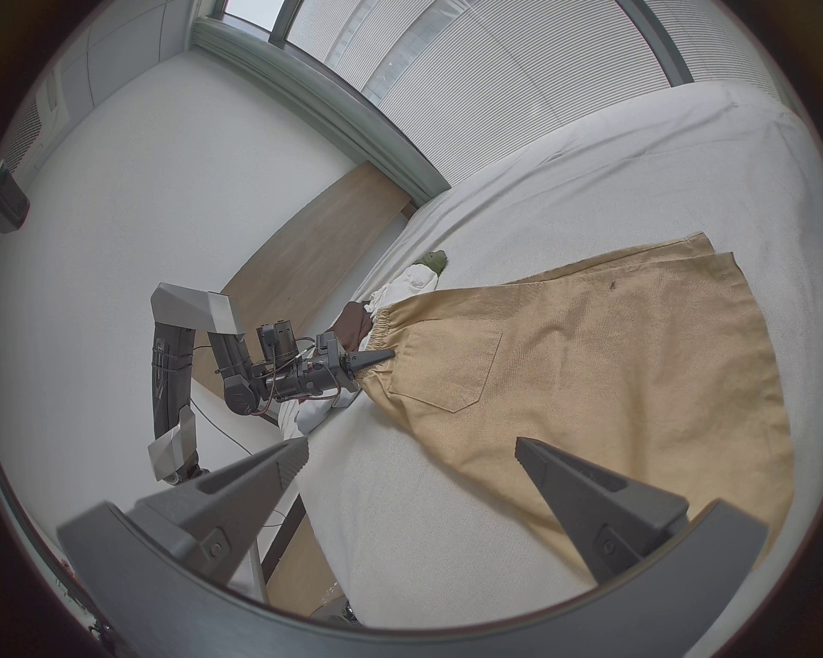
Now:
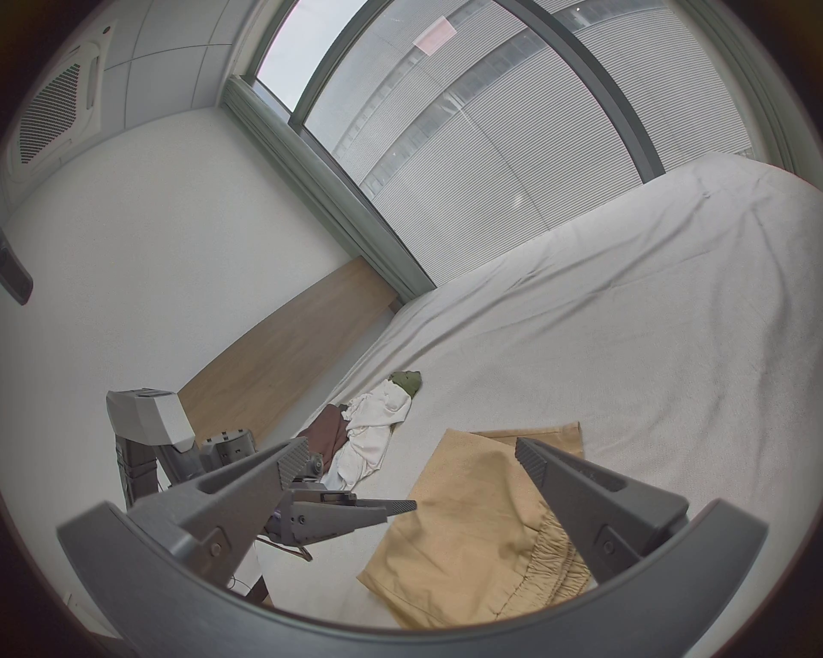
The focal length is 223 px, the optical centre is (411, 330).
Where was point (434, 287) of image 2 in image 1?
[449, 187]
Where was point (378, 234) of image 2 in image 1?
[385, 134]
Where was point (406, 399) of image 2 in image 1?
[432, 275]
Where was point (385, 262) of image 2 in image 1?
[395, 164]
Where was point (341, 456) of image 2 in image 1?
[368, 340]
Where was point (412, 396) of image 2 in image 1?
[438, 273]
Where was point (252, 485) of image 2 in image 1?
on the gripper
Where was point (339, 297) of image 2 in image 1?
[350, 204]
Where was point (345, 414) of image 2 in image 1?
[368, 307]
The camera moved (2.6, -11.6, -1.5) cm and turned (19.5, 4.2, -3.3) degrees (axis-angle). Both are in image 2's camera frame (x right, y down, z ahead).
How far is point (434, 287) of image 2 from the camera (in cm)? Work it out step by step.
In image 1: (449, 187)
Lens distortion: too large to triangulate
Estimated depth: about 142.2 cm
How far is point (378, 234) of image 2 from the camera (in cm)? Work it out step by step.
In image 1: (385, 134)
Lens distortion: too large to triangulate
Estimated depth: about 129.4 cm
